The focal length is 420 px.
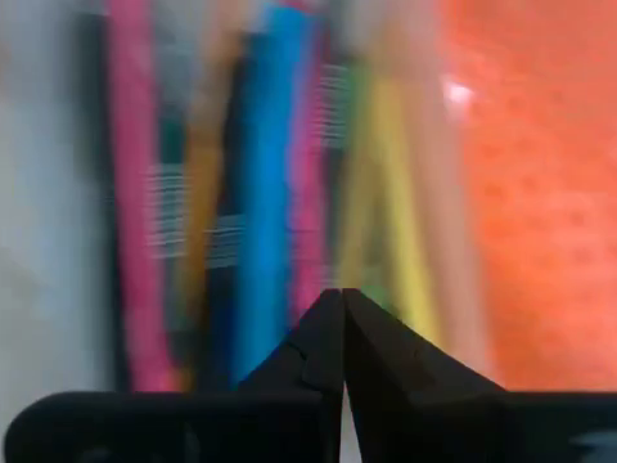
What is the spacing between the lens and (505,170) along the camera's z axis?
0.180 meters

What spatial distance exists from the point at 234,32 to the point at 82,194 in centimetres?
8.7

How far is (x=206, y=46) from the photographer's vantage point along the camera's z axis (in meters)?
0.164

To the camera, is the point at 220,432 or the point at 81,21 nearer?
the point at 220,432

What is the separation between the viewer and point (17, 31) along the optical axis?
0.153m

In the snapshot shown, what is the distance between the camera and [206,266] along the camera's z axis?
0.160 m

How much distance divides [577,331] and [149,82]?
20.9 centimetres

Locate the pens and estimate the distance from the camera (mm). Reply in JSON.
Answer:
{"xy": [262, 193], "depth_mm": 158}

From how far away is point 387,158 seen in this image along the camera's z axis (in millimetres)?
171

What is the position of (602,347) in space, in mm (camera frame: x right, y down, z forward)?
(132, 52, 188)

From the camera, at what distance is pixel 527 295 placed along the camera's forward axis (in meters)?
0.181

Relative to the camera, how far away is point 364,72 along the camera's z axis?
0.169 meters

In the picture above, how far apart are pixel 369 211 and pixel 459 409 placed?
0.128m

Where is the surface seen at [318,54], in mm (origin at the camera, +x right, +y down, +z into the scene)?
(4, -69, 164)

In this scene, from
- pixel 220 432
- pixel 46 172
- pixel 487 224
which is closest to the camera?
pixel 220 432

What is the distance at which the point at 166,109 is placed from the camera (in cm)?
16.1

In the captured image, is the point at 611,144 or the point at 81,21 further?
the point at 611,144

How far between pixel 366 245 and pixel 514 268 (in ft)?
0.220
